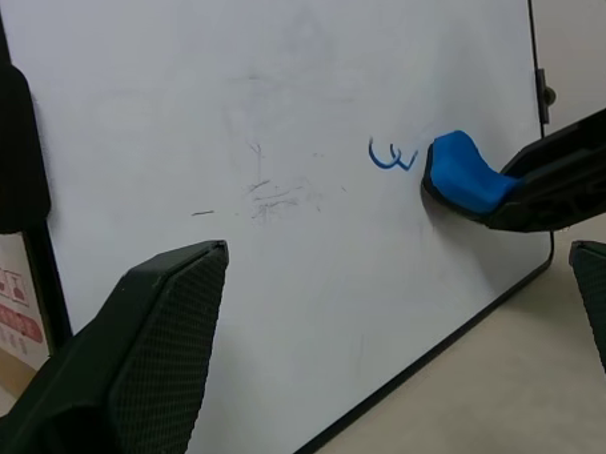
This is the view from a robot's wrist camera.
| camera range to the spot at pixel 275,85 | 16.1 centimetres. |
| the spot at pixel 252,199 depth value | 15.5 centimetres. |
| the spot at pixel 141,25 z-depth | 13.1 centimetres. |
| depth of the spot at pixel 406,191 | 20.8 centimetres. |
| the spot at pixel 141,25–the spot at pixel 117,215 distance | 4.7 centimetres. |
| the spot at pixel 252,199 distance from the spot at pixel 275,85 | 3.6 centimetres. |
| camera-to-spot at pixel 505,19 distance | 26.9 centimetres. |
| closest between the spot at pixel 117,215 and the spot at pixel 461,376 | The spot at pixel 117,215. |
